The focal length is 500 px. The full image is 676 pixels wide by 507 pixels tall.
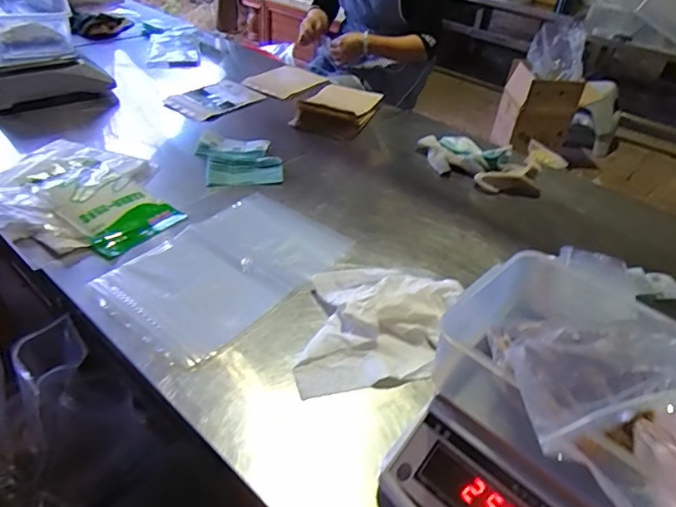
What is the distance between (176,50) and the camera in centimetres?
143.7

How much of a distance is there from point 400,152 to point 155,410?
37.60 inches

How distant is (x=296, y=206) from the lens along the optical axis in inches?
37.82

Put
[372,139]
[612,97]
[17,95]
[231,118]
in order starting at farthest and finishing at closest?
[612,97] > [372,139] > [231,118] > [17,95]

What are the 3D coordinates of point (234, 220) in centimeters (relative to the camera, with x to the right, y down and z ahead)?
(-18.7, -6.0, 90.2)

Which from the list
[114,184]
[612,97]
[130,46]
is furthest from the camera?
[612,97]

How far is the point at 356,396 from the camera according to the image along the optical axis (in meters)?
0.632

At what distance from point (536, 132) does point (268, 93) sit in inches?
47.00

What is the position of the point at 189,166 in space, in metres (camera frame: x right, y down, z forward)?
(-0.305, -0.179, 1.024)

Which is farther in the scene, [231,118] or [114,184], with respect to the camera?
[231,118]

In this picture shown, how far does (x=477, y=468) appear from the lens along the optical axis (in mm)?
486

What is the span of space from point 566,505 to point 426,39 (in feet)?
4.740

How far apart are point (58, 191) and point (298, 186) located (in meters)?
0.429

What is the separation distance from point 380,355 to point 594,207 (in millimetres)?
645

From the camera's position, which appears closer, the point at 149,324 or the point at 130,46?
the point at 149,324

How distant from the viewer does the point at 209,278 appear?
771 mm

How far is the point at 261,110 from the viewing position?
1.274 metres

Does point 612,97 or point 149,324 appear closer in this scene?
point 149,324

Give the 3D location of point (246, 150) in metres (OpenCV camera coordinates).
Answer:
(-0.199, -0.223, 1.080)

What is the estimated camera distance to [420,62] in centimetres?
172.3

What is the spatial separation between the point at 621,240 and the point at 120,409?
96.7 cm

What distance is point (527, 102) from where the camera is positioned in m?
1.878

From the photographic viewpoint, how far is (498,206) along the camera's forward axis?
3.365 ft
